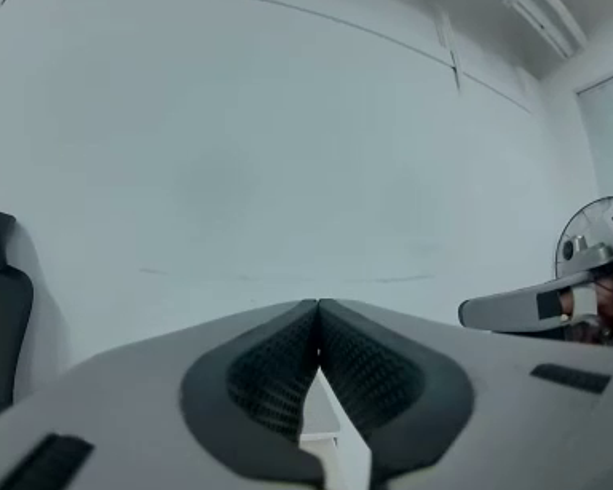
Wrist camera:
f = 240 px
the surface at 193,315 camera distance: 67.8 cm.
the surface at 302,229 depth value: 76.2 cm.
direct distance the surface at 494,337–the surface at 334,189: 75.5 cm.
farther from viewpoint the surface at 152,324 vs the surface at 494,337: The surface at 152,324.
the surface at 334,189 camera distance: 78.9 cm.
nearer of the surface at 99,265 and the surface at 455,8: The surface at 99,265.
